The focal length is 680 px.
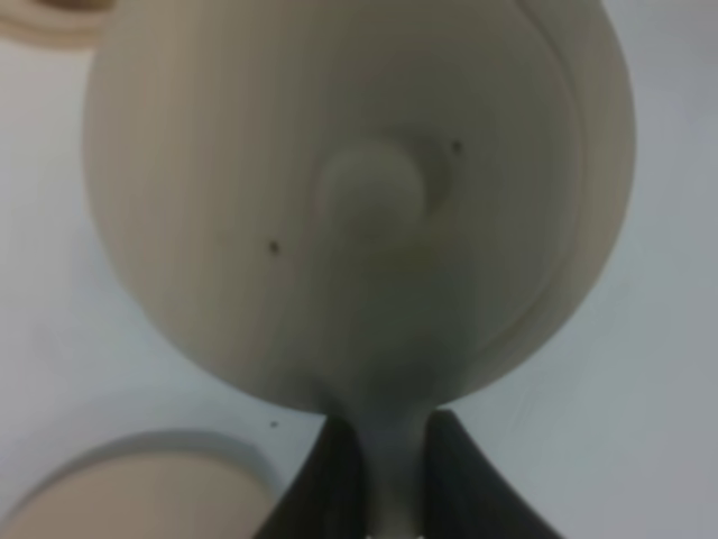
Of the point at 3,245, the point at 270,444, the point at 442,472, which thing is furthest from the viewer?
the point at 270,444

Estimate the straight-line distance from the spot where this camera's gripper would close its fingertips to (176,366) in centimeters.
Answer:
13.1

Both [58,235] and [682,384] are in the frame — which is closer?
[58,235]

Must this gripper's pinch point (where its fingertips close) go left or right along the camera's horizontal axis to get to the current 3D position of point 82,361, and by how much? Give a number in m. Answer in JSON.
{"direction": "left", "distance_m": 0.091}

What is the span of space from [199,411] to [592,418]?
21.1cm

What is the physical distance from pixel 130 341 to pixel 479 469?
0.158m

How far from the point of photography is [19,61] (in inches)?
7.40

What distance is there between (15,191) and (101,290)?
38 mm

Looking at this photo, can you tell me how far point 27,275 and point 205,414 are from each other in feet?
0.257

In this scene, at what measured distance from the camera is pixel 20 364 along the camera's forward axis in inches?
8.22

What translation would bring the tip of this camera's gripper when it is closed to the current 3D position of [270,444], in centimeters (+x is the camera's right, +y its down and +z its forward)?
(-3.7, 3.7, 14.3)

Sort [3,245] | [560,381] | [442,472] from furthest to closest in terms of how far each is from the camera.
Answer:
[560,381], [3,245], [442,472]

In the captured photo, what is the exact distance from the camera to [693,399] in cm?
39.2

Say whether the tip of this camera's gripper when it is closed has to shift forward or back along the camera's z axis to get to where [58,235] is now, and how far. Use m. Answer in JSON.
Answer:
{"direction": "forward", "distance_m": 0.084}

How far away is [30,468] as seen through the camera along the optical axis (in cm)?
21.9

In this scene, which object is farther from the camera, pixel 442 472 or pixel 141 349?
pixel 141 349

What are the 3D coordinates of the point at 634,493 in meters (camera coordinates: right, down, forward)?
(0.155, 0.127, 0.392)

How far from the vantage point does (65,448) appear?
0.731 feet

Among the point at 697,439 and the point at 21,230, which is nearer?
the point at 21,230

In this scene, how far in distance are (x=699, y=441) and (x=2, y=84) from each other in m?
0.401

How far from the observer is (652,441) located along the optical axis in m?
0.386

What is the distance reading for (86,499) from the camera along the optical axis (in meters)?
0.231

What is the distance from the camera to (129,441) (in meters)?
0.233

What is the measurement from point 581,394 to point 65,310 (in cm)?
24.7

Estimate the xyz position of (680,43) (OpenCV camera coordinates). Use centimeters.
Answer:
(14.0, -9.9, 30.2)

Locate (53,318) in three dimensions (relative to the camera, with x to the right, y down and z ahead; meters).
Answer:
(-0.094, 0.015, 0.210)

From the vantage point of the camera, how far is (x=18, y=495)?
0.219 metres
